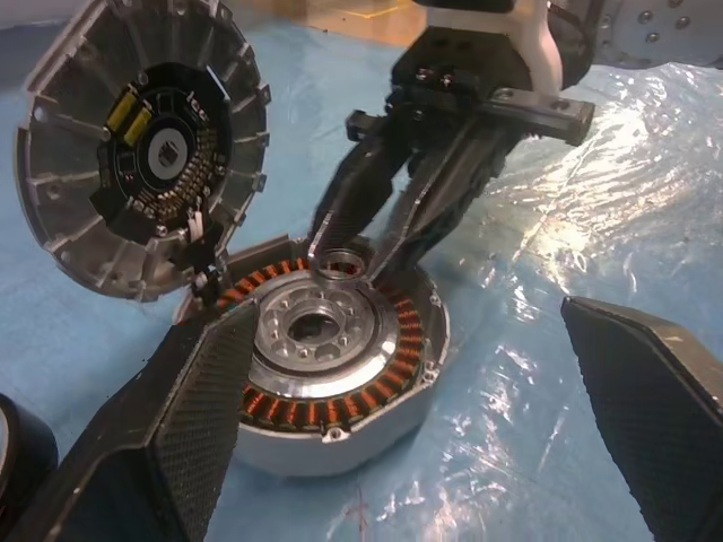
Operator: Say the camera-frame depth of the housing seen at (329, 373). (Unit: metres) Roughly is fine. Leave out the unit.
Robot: 0.14
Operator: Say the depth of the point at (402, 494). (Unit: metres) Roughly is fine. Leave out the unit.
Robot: 0.14
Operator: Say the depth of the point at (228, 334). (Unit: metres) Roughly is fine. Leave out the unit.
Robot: 0.09
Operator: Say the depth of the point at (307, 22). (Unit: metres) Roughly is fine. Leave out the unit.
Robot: 0.55
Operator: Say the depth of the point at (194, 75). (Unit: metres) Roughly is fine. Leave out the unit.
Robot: 0.14
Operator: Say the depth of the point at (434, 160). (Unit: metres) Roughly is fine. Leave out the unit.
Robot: 0.16
